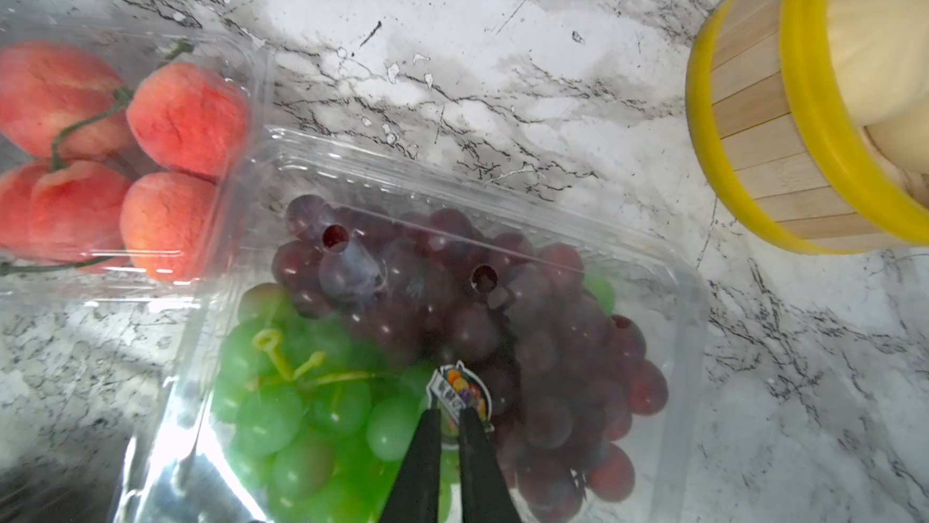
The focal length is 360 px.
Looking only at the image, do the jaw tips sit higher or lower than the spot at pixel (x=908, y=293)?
lower

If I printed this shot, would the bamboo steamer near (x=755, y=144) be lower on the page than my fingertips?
no

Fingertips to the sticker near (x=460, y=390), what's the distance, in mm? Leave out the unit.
12

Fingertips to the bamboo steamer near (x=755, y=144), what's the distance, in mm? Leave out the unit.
201

